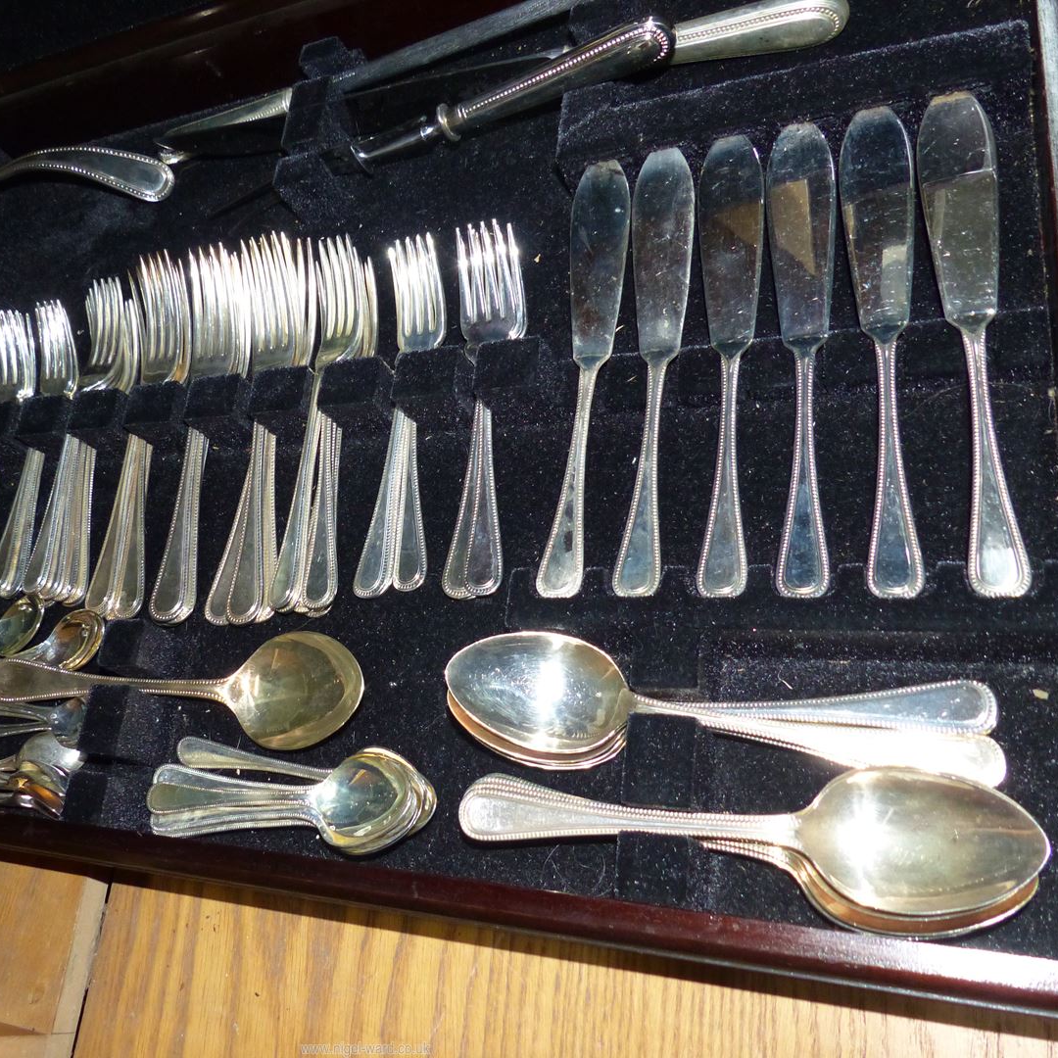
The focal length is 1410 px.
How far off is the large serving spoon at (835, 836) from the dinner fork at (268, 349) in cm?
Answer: 36.6cm
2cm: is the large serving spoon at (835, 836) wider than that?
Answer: yes
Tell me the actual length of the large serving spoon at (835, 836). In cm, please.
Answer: 20.8cm
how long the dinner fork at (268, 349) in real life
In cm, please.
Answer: 19.5cm
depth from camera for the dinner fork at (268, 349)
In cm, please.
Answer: 72.0cm
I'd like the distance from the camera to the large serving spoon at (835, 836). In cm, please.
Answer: 50.4cm
